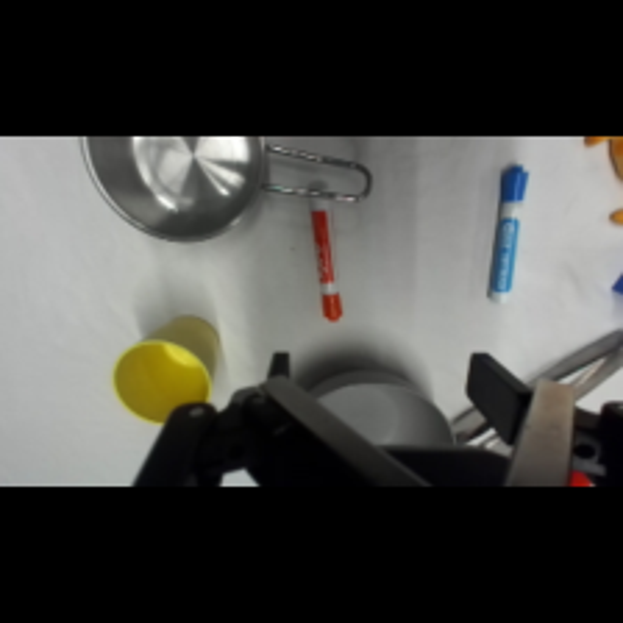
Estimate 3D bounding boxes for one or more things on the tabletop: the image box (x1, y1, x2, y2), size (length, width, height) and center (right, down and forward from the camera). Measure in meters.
1. blue marker: [490, 167, 528, 303]; [0.120, 0.021, 0.016]; [0.182, -0.069, 0.318] m
2. stainless steel pan: [83, 136, 373, 242]; [0.204, 0.081, 0.053]; [-0.060, -0.104, 0.278] m

